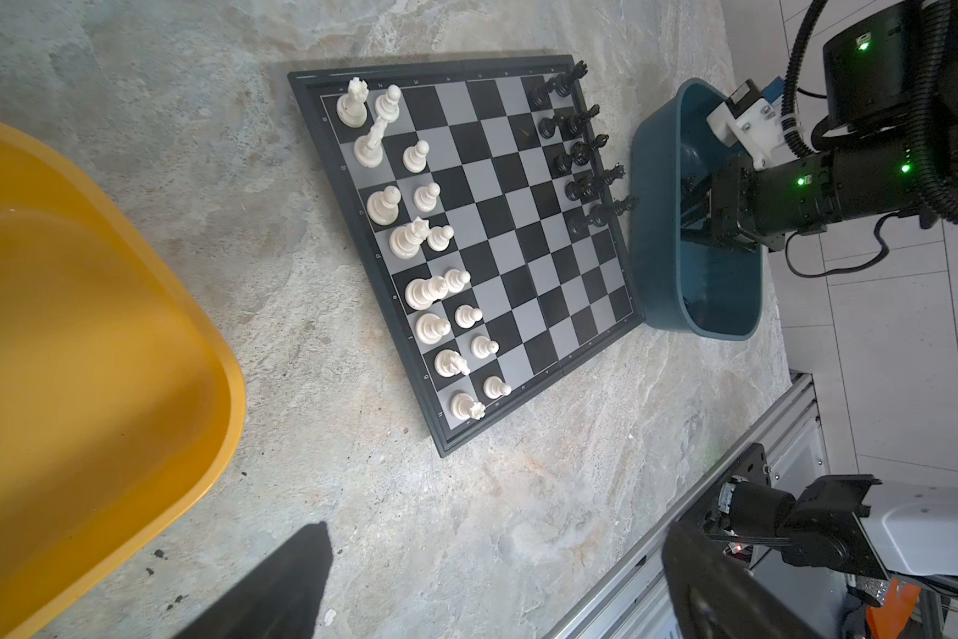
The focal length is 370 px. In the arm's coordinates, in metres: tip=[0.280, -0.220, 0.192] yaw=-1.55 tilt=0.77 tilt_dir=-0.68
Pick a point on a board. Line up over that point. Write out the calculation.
Board: pixel (553, 292)
Going straight down, the gripper lands at: (349, 437)
Error right in the picture ≈ 0.162 m
Error up in the picture ≈ 0.105 m
Picture right, in the arm's axes = (cos(yaw), sin(yaw)) = (cos(-1.55), sin(-1.55)) = (0.021, -1.000)
Picture up, in the arm's axes = (-sin(yaw), cos(yaw)) = (1.000, 0.021)
Move = error right × picture right + error up × picture up = 0.162 × (0.021, -1.000) + 0.105 × (1.000, 0.021) = (0.108, -0.160) m
Goal = tip + move = (0.280, -0.220) + (0.108, -0.160) = (0.388, -0.380) m
Length of the move = √(0.108² + (-0.160)²) = 0.193 m
Lined up to begin with (within 0.02 m)? 0.193 ≥ 0.02, so no
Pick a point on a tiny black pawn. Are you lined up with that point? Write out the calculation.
Tiny black pawn: pixel (564, 81)
Going straight down, the gripper lands at: (349, 437)
Error right in the picture ≈ 0.168 m
Error up in the picture ≈ 0.283 m
Picture right, in the arm's axes = (cos(yaw), sin(yaw)) = (cos(-1.55), sin(-1.55)) = (0.021, -1.000)
Picture up, in the arm's axes = (-sin(yaw), cos(yaw)) = (1.000, 0.021)
Move = error right × picture right + error up × picture up = 0.168 × (0.021, -1.000) + 0.283 × (1.000, 0.021) = (0.287, -0.162) m
Goal = tip + move = (0.280, -0.220) + (0.287, -0.162) = (0.567, -0.382) m
Length of the move = √(0.287² + (-0.162)²) = 0.330 m
Lined up (within 0.02 m)? 0.330 ≥ 0.02, so no
